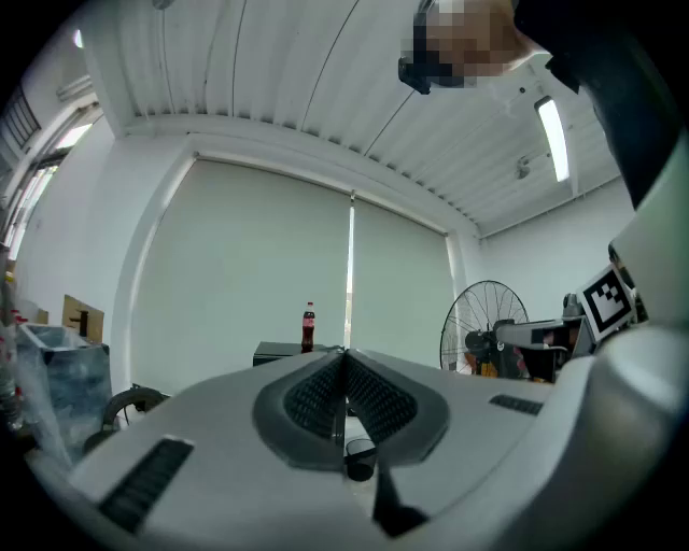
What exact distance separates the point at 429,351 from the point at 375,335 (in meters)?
0.807

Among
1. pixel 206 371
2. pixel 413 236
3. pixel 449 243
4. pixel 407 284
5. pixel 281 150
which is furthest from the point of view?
pixel 449 243

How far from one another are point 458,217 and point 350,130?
211.1 centimetres

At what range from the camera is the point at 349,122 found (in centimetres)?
119.5

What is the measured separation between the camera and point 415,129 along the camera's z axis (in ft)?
3.932

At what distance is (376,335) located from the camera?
1419mm

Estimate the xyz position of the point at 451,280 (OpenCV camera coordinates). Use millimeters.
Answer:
(1575, 104, 2168)

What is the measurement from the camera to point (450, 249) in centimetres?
229.6

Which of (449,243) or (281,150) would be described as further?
(449,243)

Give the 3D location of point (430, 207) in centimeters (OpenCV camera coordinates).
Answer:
(116.2, -91.4, 200.3)

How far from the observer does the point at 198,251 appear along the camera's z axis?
959 millimetres

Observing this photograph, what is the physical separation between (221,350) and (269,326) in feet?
1.252

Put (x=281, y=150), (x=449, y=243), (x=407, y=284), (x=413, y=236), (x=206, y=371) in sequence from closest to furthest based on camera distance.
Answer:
(x=206, y=371), (x=281, y=150), (x=407, y=284), (x=413, y=236), (x=449, y=243)

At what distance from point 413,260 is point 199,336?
85.49 inches

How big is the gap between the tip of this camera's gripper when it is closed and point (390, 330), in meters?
1.532

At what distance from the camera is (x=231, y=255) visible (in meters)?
1.068

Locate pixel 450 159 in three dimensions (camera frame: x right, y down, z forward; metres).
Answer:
(1.212, -1.316, 1.459)

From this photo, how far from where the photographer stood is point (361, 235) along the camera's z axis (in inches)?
63.91

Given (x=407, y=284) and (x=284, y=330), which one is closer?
(x=284, y=330)

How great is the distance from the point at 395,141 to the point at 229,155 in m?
1.650

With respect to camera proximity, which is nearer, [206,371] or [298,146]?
[206,371]

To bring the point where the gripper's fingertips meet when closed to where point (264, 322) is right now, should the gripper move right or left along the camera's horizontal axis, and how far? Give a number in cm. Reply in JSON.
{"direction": "left", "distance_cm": 58.7}

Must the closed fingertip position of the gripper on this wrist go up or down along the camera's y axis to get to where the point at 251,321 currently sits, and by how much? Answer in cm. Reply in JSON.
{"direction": "down", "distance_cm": 28.4}

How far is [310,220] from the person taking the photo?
4.663ft

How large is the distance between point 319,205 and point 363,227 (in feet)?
1.664

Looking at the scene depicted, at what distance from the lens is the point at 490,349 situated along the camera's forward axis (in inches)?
27.99

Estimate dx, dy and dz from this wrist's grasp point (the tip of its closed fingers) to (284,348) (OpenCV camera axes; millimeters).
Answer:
(-308, 316, 622)
